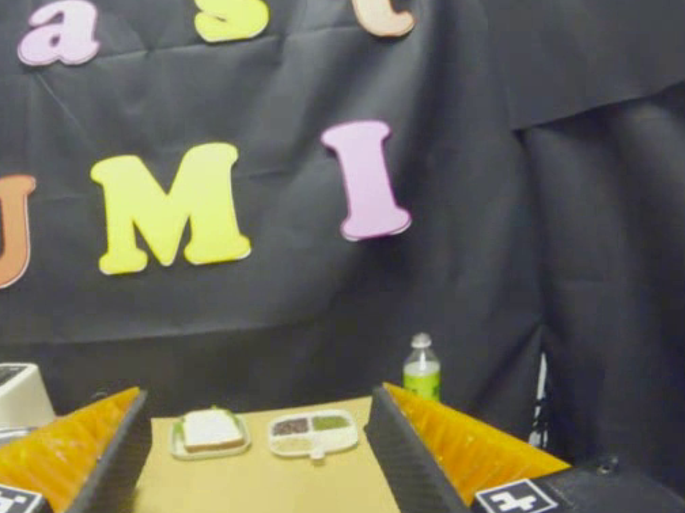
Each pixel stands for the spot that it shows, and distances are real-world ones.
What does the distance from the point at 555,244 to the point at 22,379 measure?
1.220 m

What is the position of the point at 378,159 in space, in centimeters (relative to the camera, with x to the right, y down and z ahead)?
(9.2, -26.1, 102.5)

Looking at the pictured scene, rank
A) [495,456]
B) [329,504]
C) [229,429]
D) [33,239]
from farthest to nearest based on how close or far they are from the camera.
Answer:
[33,239], [229,429], [329,504], [495,456]

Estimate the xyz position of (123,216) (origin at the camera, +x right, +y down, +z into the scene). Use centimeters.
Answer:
(-51.5, -10.4, 93.4)

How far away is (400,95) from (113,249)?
826 mm

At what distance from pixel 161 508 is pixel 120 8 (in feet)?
4.316

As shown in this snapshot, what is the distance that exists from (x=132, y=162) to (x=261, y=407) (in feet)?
2.468

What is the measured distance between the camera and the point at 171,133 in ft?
3.129

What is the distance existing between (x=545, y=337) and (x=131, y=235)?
43.37 inches

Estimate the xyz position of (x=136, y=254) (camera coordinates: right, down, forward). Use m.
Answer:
(-0.478, 0.000, 0.940)

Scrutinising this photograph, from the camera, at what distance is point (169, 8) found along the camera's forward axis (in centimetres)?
93.7

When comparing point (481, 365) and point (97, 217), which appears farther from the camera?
point (481, 365)

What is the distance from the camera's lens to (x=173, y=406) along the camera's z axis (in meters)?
0.940

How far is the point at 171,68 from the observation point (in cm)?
94.0

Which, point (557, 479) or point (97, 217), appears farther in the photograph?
point (97, 217)

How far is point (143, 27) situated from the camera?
91.9 centimetres

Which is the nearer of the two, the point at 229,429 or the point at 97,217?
the point at 229,429

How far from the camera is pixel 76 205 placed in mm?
894

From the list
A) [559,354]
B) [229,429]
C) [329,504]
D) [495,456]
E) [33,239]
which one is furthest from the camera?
[559,354]

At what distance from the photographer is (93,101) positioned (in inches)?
35.05

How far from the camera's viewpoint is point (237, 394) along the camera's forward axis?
3.221 ft

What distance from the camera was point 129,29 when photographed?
91.1 centimetres

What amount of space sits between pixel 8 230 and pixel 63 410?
52.7 centimetres
